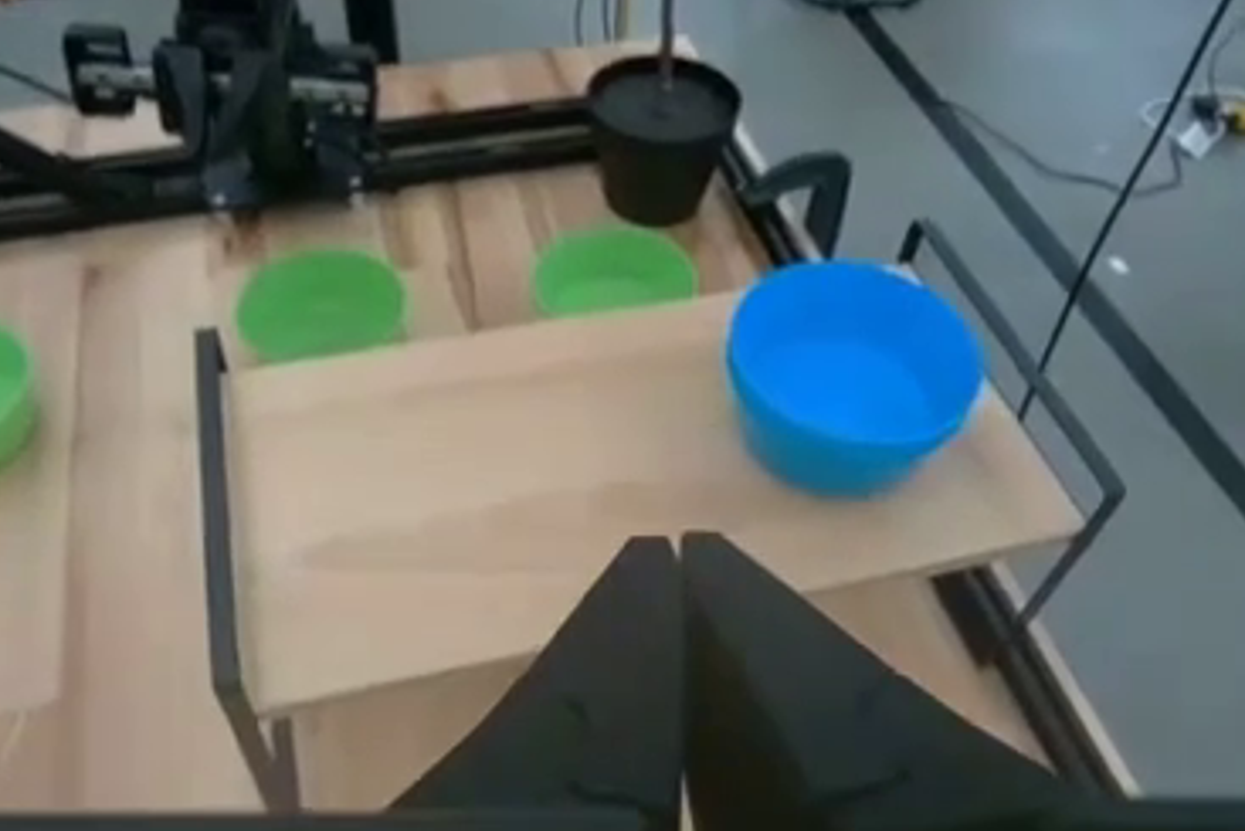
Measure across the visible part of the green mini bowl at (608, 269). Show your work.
Actual size ≈ 11.2 cm
Opposite edges: (534, 279), (685, 257)
Size in the image = √((685 - 534)² + (279 - 257)²) = 153 px
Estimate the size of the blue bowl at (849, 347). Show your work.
Actual size ≈ 12.2 cm
Opposite edges: (756, 457), (924, 290)
Size in the image = √((924 - 756)² + (457 - 290)²) = 237 px
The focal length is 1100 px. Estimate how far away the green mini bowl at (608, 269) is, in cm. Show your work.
Distance from the camera = focal length × actual size / size in the image = 1100 × 11.2 / 153 = 80.5 cm
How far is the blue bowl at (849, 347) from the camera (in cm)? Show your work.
Distance from the camera = focal length × actual size / size in the image = 1100 × 12.2 / 237 = 56.6 cm
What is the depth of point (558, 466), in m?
0.549
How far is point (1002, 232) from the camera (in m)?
2.178
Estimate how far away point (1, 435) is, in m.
0.689
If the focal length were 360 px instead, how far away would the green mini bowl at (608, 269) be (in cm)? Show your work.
Distance from the camera = focal length × actual size / size in the image = 360 × 11.2 / 153 = 26.4 cm
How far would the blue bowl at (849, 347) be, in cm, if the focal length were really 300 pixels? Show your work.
Distance from the camera = focal length × actual size / size in the image = 300 × 12.2 / 237 = 15.4 cm
